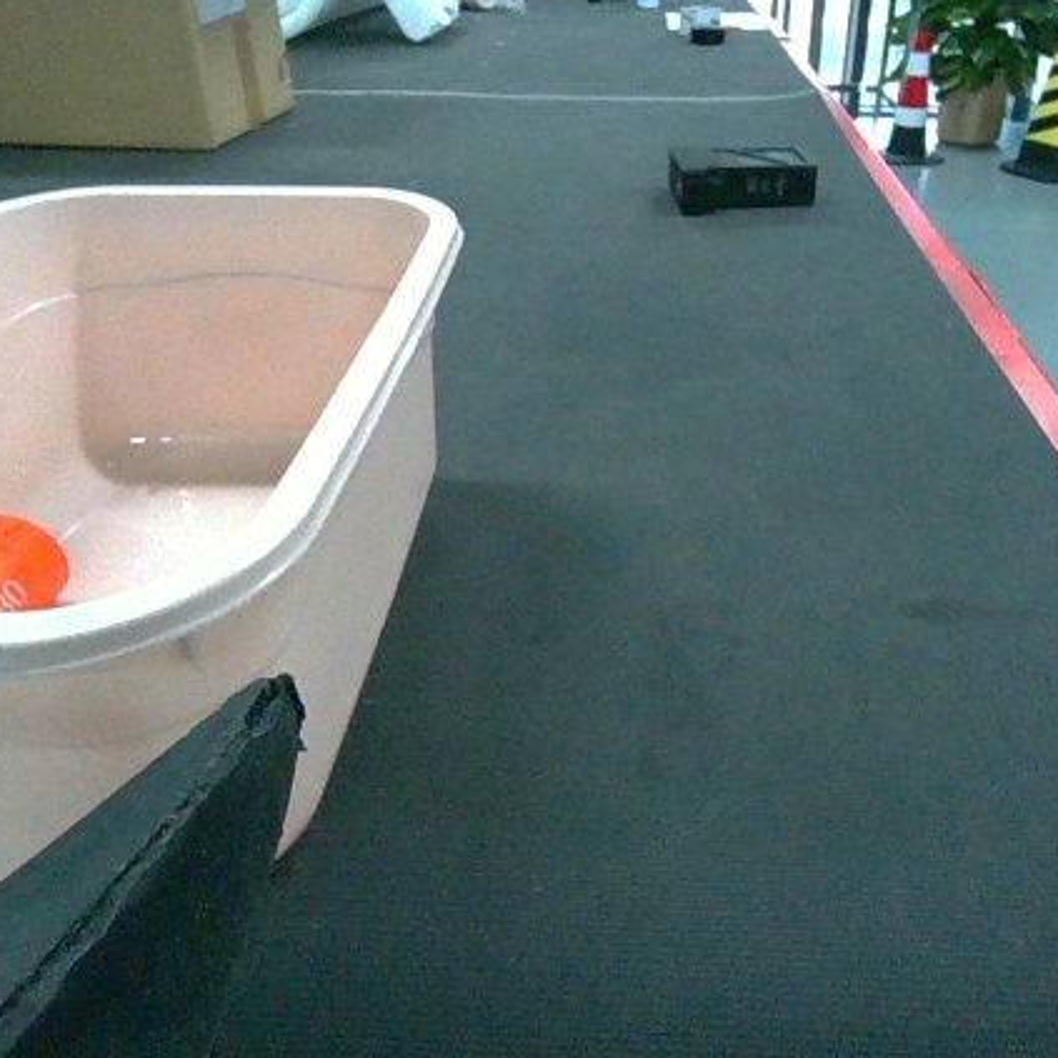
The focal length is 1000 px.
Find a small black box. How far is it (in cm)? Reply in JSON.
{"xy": [741, 178], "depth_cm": 97.4}
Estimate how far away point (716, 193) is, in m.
0.973
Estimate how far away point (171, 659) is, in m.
0.242
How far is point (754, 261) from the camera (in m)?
0.866
